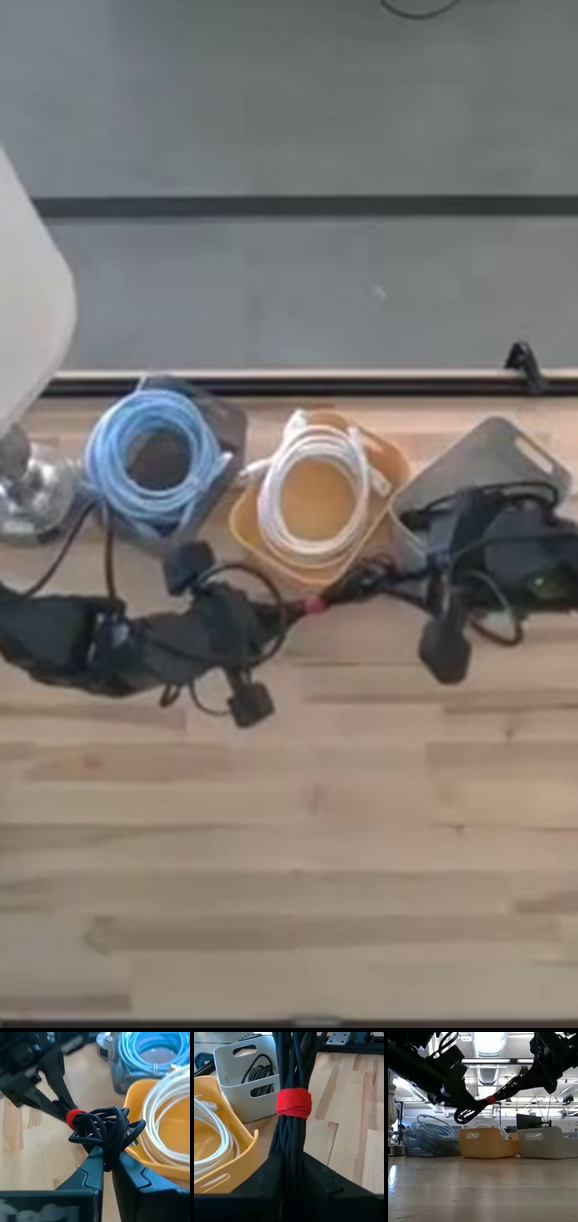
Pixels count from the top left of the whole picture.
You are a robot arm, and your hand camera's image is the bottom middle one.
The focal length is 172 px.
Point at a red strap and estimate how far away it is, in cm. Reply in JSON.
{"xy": [294, 1102], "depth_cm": 9.1}
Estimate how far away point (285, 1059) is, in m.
0.098
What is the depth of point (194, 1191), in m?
0.153
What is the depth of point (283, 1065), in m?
0.098
